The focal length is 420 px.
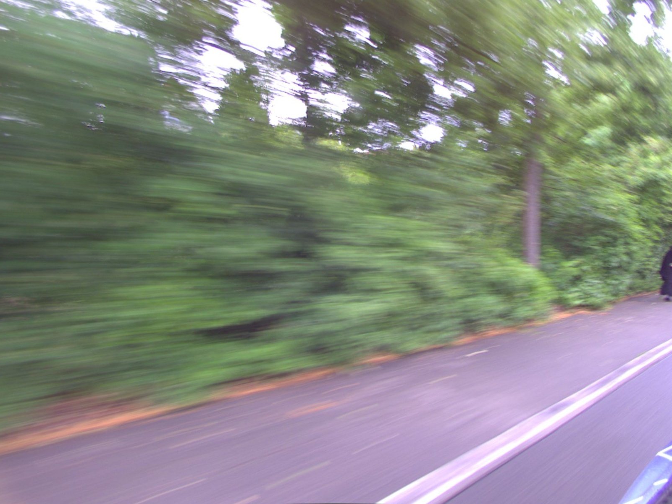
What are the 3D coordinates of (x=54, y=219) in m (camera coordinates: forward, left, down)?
(2.97, 2.01, -0.22)

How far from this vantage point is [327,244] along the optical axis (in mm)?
4248

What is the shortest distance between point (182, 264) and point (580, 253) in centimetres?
969

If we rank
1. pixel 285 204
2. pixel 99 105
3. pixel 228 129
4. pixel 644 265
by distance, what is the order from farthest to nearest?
pixel 644 265 > pixel 285 204 > pixel 228 129 > pixel 99 105

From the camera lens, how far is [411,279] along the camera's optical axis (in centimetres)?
520

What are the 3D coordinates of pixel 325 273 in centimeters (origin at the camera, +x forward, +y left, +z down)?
(484, 12, 24)

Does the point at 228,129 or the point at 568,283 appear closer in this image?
the point at 228,129

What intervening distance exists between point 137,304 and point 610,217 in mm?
10448

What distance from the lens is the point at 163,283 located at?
345cm

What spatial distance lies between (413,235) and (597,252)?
722 centimetres

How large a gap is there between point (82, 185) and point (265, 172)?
5.12 ft

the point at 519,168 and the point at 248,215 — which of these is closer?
the point at 248,215

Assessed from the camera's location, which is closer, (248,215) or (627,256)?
(248,215)

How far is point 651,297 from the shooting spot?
11216 millimetres

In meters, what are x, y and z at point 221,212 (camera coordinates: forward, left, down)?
(3.51, 0.97, -0.32)

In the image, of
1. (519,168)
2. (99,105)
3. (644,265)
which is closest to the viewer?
(99,105)

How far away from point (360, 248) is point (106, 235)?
2.51m

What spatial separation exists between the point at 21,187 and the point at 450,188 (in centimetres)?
484

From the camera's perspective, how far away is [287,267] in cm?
405

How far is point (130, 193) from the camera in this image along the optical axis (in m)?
3.54

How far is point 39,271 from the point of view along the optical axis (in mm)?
3144

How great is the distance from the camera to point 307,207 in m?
4.01

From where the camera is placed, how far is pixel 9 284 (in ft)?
10.2
